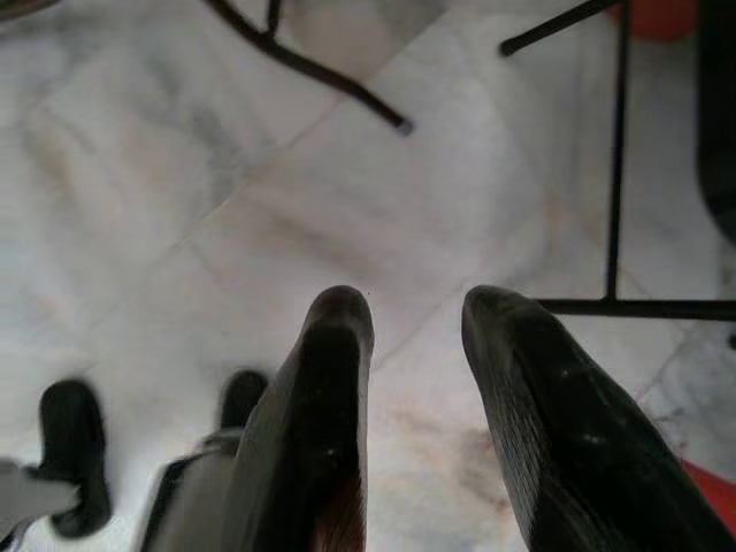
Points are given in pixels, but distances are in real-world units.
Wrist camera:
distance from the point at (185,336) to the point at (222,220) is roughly 17 cm
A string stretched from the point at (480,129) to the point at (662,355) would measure 47 cm.
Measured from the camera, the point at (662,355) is 75 cm away.
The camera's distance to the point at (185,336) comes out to 64 cm.
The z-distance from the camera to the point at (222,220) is 66 cm.
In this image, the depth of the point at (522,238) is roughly 72 cm.
